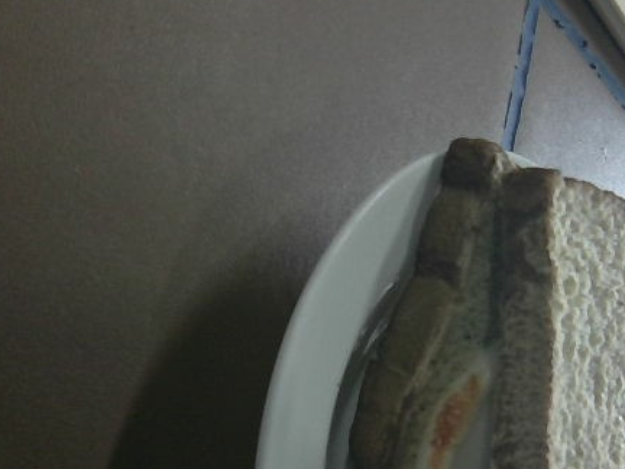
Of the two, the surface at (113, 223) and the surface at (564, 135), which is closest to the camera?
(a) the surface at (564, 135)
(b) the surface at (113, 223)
(b) the surface at (113, 223)
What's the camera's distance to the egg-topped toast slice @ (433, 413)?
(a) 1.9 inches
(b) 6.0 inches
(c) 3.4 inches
(b) 6.0 inches
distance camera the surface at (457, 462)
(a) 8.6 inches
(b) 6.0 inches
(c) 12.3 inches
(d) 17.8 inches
(b) 6.0 inches
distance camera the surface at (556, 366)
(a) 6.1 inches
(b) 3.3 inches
(a) 6.1 inches
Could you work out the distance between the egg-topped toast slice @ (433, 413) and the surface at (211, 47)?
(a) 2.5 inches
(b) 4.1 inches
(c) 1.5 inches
(b) 4.1 inches
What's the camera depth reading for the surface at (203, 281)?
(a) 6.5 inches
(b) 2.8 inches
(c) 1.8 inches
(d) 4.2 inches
(a) 6.5 inches
